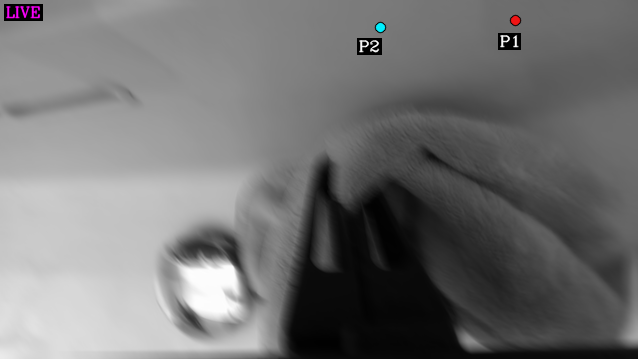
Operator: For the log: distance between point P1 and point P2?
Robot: 1.9 inches
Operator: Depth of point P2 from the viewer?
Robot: 5.0 inches
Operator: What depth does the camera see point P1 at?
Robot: 4.6 inches
